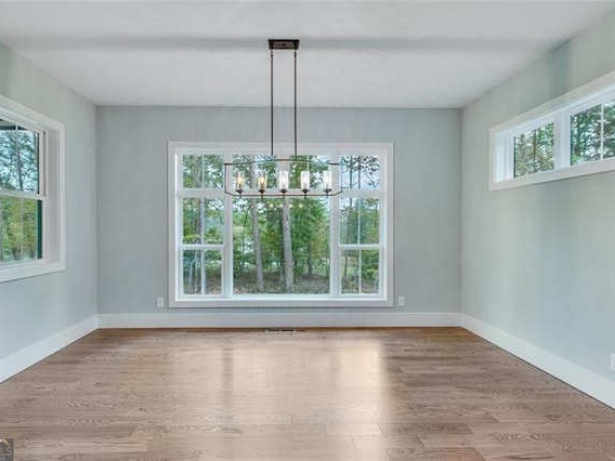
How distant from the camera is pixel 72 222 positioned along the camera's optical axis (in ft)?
14.4

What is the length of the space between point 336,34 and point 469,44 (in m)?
1.15

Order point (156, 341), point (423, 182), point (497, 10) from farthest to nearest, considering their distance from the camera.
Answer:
point (423, 182)
point (156, 341)
point (497, 10)

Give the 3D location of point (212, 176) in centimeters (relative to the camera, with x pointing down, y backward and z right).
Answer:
(-70, -522, -124)

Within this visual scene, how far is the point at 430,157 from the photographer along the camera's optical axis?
17.3 feet

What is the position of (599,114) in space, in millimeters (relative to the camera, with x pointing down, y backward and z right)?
(-905, -3216, 2265)

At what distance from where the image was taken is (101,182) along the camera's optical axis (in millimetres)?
4974

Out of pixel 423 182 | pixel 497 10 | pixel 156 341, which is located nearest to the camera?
pixel 497 10

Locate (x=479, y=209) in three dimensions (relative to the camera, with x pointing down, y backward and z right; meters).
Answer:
(-0.25, -4.89, 2.05)

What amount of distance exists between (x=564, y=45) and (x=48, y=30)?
4173mm

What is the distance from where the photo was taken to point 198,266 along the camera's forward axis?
522cm

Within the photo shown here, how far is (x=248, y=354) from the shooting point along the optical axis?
4.03 metres

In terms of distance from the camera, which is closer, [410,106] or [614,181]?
[614,181]

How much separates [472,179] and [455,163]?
0.36 metres

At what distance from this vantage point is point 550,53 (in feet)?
11.8

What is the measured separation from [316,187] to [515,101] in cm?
241

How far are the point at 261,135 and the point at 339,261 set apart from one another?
191 centimetres

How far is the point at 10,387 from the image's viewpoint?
3117 mm

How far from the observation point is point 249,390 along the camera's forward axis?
314 cm

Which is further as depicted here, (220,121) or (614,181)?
(220,121)

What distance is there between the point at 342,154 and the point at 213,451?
390 centimetres

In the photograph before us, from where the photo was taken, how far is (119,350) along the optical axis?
13.6ft
